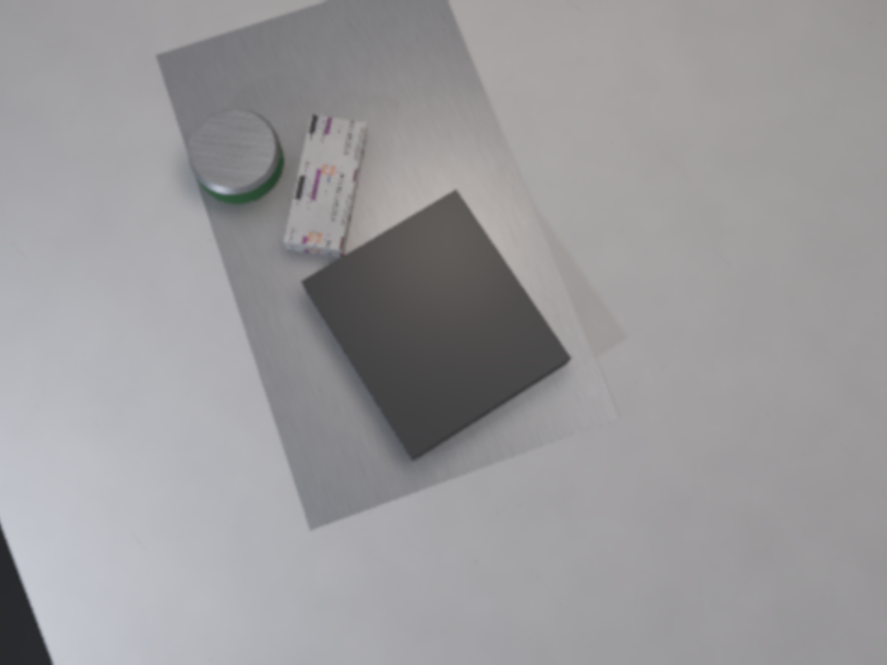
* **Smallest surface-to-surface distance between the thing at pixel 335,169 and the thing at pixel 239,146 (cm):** 1.8 cm
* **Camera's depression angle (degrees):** 77°
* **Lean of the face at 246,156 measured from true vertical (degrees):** 90°
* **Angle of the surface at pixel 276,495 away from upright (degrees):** 90°
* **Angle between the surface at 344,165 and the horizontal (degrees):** 0°
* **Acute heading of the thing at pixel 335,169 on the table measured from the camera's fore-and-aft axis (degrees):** 5°
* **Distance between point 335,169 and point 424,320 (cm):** 16.7 cm
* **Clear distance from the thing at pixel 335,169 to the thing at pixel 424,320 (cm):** 0.6 cm
